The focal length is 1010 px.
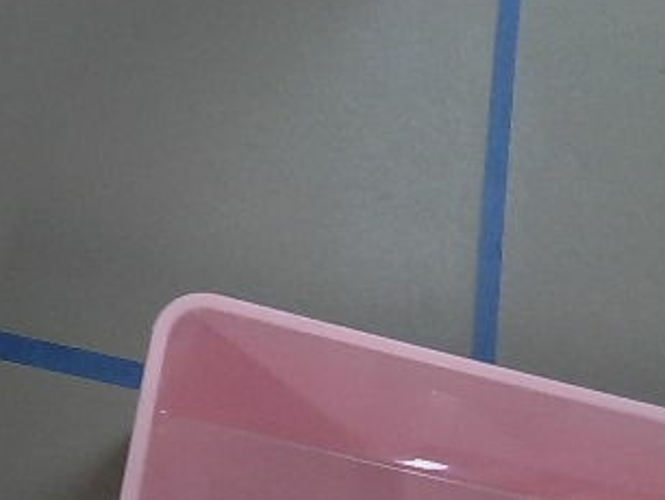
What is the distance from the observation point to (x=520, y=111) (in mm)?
448

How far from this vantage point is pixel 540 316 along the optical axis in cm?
41.7

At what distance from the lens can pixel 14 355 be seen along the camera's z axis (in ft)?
1.141

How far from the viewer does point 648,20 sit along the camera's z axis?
0.486 m

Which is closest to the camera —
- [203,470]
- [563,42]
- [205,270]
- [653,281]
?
[203,470]

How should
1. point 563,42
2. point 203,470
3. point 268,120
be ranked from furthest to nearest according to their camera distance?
point 563,42
point 268,120
point 203,470

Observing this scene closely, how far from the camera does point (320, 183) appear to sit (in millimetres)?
408

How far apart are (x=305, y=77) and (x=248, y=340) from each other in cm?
16.9

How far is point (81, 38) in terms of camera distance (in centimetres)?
39.9

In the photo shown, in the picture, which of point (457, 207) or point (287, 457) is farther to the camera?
point (457, 207)

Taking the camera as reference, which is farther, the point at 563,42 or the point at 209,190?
the point at 563,42

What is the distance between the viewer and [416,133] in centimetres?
42.9

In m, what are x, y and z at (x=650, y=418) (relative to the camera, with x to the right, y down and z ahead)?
(0.090, 0.048, 0.296)

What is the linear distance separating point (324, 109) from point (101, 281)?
119 mm

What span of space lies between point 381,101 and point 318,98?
0.027m

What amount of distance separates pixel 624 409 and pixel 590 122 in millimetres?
192

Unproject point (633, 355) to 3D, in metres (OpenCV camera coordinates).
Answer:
(0.121, 0.043, 0.423)

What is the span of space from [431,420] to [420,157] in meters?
0.137

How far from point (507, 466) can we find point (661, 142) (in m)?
0.179

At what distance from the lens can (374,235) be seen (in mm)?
407

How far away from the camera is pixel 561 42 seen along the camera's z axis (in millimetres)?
467

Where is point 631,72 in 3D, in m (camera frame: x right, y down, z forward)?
(0.129, -0.076, 0.472)

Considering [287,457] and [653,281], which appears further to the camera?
[653,281]
